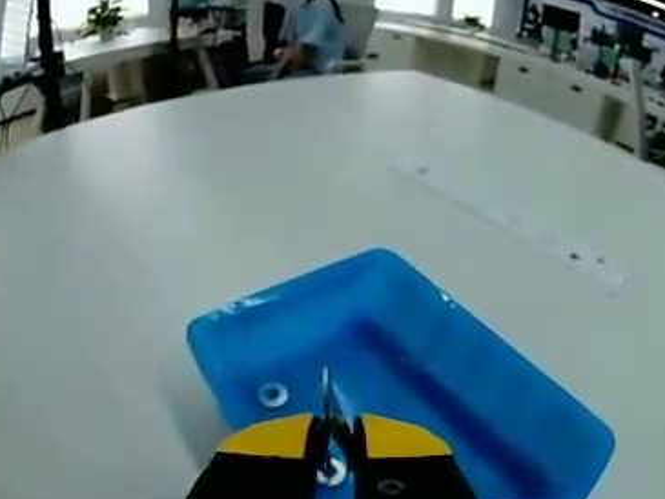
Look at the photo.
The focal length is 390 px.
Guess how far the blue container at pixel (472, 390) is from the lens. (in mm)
Maybe 186 millimeters.
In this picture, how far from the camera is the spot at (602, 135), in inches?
Depth: 77.7 inches.
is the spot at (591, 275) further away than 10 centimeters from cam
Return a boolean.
True
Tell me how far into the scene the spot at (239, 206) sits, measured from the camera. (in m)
About 0.352 meters from the camera.
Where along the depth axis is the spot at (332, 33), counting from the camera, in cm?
About 182.5 centimeters.
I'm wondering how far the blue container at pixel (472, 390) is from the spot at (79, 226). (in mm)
Straight line: 347 millimeters.
